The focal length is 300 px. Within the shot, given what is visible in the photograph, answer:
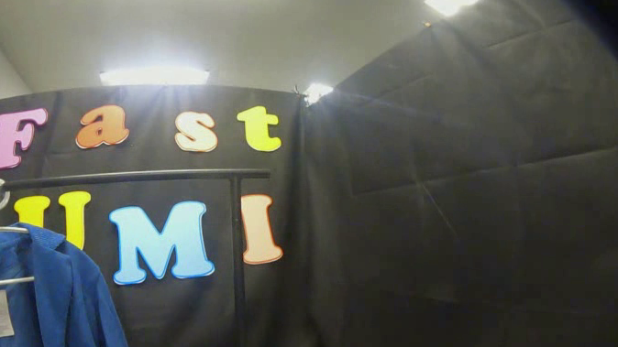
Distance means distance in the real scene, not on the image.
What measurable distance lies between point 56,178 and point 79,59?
109.86 inches

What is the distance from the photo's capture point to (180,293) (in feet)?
2.747

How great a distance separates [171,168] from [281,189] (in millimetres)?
459

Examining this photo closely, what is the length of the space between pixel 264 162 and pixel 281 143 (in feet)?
0.517

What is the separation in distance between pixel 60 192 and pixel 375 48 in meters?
3.004

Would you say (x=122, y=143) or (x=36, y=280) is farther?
(x=122, y=143)

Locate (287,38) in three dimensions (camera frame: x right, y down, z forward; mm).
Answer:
(-107, -1492, 2546)

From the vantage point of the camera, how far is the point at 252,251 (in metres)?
1.021

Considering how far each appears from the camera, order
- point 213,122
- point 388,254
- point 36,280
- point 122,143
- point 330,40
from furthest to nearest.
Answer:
point 330,40 > point 213,122 > point 122,143 > point 388,254 > point 36,280

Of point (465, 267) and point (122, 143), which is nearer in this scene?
point (465, 267)

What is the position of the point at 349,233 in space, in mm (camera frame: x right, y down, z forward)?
(149, 235, 1009)

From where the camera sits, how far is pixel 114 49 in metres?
2.109

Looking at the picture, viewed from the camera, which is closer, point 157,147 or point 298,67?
point 157,147

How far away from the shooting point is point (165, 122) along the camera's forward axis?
3.673 ft

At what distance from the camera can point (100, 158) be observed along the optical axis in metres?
0.943

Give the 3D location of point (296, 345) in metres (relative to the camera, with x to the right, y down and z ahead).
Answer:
(-0.014, 0.765, 0.974)

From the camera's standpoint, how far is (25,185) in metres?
0.289

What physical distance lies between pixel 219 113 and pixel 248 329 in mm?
1043

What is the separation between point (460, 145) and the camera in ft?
2.234

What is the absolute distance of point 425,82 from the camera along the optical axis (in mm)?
807

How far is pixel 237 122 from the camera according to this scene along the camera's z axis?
1.282 meters

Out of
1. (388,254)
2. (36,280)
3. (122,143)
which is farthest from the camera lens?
(122,143)

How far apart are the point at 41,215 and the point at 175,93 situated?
835mm
